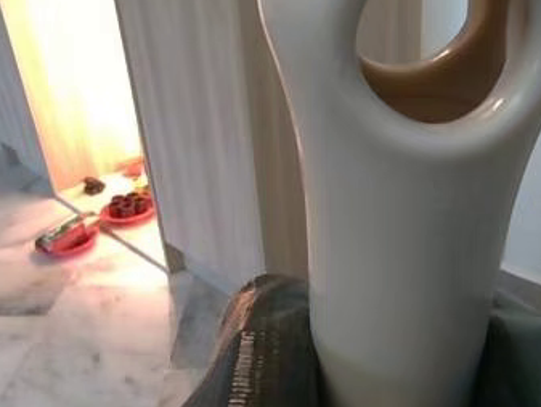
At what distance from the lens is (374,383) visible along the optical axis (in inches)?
2.74

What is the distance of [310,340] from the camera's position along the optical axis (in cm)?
7.4

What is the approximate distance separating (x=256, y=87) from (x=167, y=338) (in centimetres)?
54.3

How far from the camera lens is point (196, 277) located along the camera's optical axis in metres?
1.477

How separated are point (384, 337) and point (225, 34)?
3.246 feet

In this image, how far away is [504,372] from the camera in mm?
70

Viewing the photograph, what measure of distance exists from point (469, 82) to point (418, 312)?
0.024 meters

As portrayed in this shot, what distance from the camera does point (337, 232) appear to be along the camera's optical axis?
6.5 cm

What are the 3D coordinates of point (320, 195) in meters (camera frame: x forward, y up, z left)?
(0.065, 0.001, -0.005)

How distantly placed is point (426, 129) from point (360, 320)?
0.021 metres

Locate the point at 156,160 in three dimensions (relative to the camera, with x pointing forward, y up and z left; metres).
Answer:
(1.352, 0.085, 0.224)

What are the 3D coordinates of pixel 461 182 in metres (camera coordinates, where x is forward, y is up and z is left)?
(0.060, 0.002, -0.018)

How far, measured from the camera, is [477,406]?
7.5 cm

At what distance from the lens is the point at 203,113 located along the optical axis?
1151mm

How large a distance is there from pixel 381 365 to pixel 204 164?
115.1 centimetres

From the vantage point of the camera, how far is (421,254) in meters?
0.062

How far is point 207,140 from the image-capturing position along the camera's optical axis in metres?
1.168

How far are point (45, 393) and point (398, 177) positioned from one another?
1.240 meters
